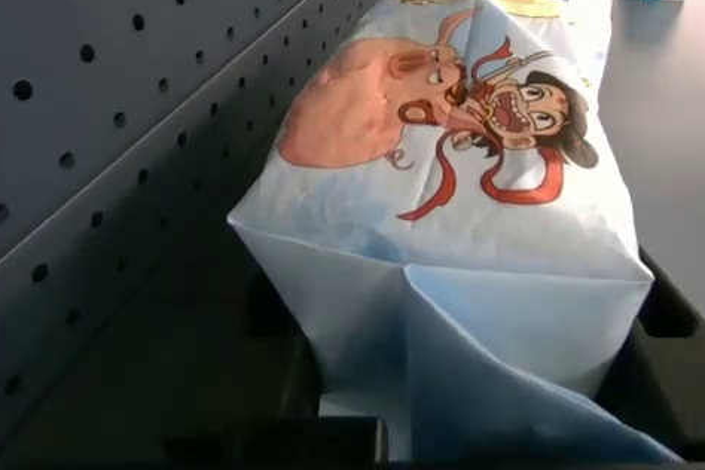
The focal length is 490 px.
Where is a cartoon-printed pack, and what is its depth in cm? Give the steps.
Location: (432, 216)
Endpoints: (236, 230), (627, 191)
Size in the image = √((627 - 236)² + (230 - 191)²) = 393 px
Physical size ≈ 6.8 cm
Depth = focal length × physical size / size in the image = 490 × 6.8 / 393 = 8.5 cm
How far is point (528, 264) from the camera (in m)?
0.075
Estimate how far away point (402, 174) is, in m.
0.086
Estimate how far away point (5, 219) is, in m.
0.135
